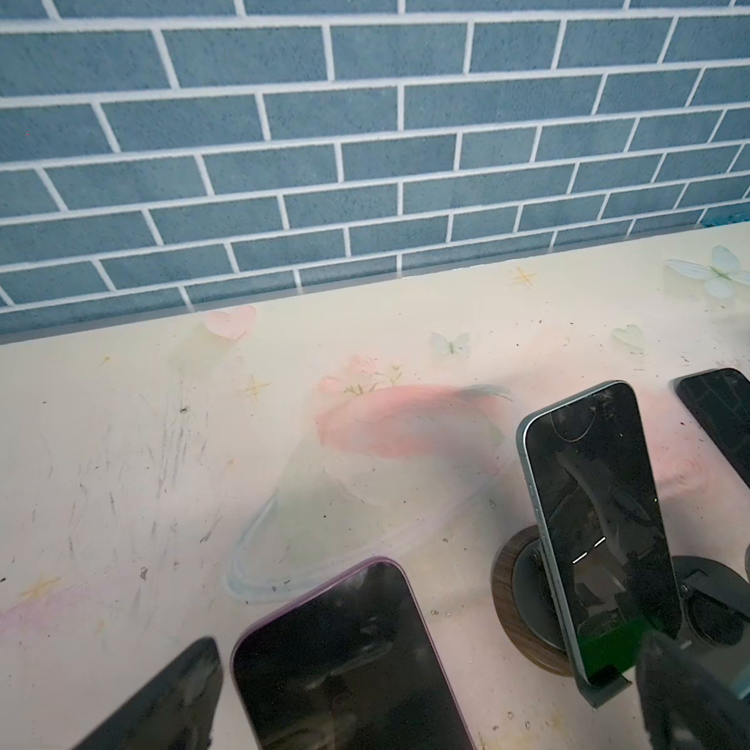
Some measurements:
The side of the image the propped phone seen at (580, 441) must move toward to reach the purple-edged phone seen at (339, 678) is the left.
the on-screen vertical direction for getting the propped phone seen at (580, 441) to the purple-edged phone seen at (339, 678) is down
